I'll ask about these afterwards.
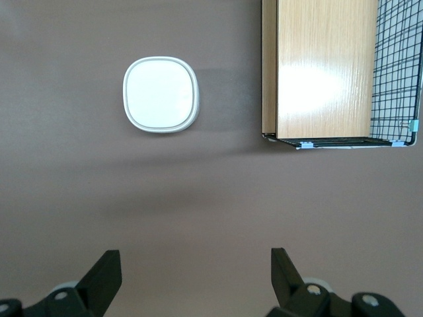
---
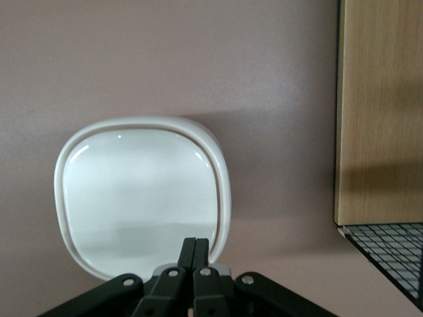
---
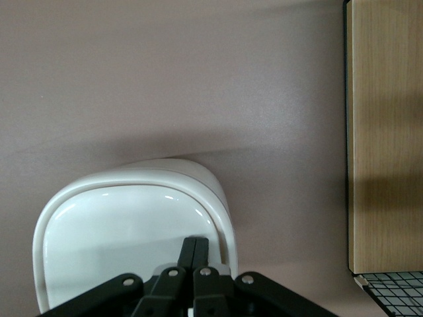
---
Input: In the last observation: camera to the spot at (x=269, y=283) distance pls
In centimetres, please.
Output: 10.0 cm
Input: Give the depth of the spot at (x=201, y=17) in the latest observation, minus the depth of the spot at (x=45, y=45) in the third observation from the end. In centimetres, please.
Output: -29.1 cm
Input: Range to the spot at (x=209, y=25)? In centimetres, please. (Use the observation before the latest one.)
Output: 29.2 cm
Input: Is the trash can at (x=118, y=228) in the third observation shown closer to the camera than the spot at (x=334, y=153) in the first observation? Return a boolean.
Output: True
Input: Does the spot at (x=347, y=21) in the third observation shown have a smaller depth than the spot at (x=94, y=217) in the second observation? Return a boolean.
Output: False
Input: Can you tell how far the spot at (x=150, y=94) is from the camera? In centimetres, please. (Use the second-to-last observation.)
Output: 30.7 cm
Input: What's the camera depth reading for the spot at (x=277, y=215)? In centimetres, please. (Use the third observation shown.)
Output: 29.4 cm
